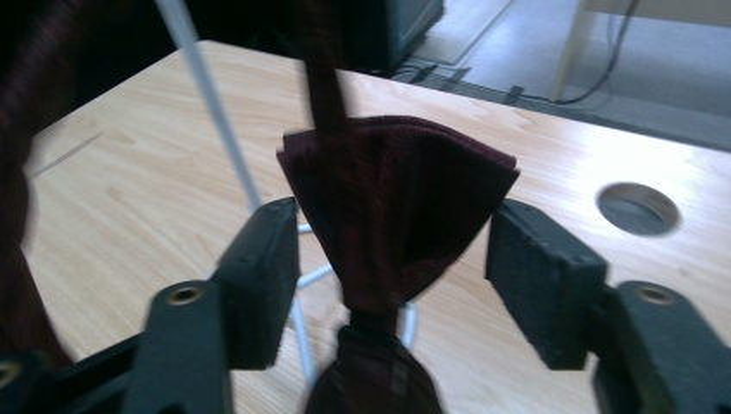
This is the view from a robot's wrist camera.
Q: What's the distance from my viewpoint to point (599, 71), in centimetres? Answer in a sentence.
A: Point (599, 71) appears at a camera distance of 146cm.
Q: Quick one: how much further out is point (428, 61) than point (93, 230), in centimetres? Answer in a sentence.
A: Along the optical axis, point (428, 61) is offset behind point (93, 230) by 149cm.
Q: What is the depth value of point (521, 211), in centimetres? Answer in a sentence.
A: Point (521, 211) lies at roughly 9cm from the camera.
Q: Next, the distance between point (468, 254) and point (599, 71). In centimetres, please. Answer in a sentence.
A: In the real scene, point (468, 254) and point (599, 71) are separated by 159cm, point to point.
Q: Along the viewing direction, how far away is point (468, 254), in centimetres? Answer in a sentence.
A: Point (468, 254) appears at a camera distance of 24cm.
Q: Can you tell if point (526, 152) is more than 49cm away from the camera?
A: No
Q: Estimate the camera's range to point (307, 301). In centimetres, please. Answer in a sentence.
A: By my estimate, point (307, 301) is 23cm from the camera.
